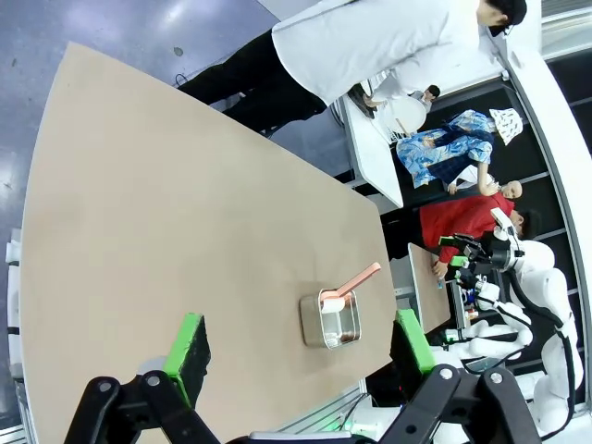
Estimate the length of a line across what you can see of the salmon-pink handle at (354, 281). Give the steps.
Real size ≈ 11.0 cm
Edge pixels: (337, 294), (379, 264)
Size in the image = sqrt((379 - 337)^2 + (294 - 264)^2) = 52 px
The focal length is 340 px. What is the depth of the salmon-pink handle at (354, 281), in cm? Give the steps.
Depth = focal length * real size / size in the image = 340 * 11.0 / 52 = 71.9 cm
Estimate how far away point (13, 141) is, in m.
0.858
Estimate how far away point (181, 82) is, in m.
1.718
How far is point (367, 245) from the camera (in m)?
1.106
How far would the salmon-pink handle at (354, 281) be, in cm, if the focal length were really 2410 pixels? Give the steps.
Depth = focal length * real size / size in the image = 2410 * 11.0 / 52 = 509.8 cm
